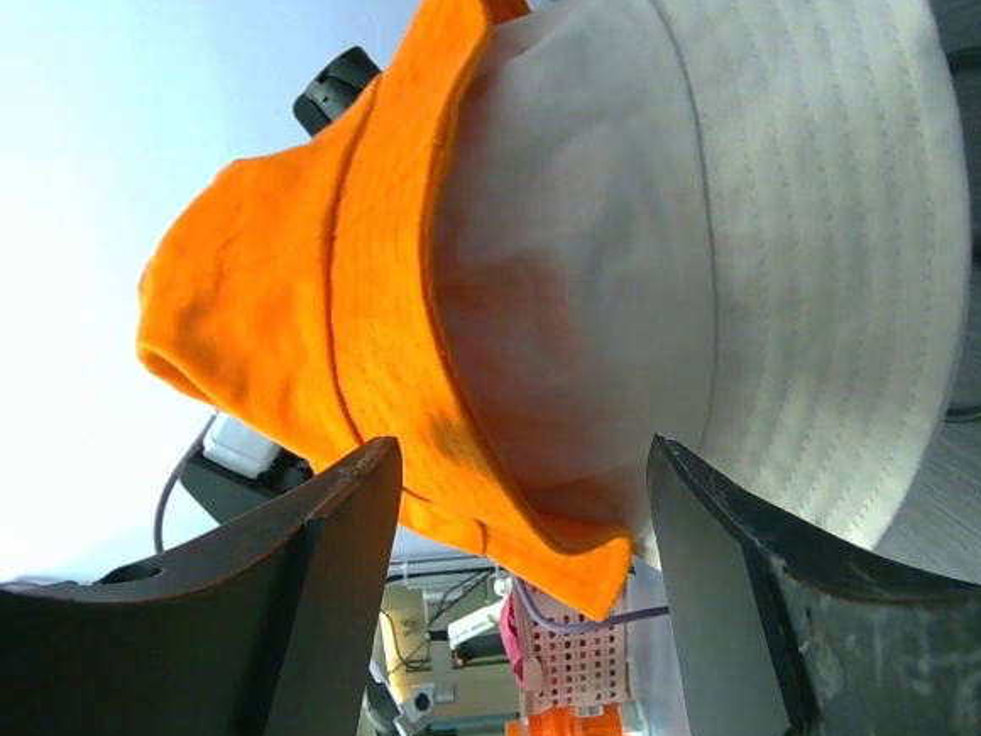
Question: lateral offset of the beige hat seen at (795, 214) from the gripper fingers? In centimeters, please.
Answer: 6.5 to the right

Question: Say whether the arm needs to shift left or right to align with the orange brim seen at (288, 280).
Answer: left

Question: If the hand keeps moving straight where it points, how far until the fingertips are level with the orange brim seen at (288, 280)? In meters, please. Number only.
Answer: 0.057

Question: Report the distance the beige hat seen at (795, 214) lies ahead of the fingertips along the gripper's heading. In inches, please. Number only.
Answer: 1.9

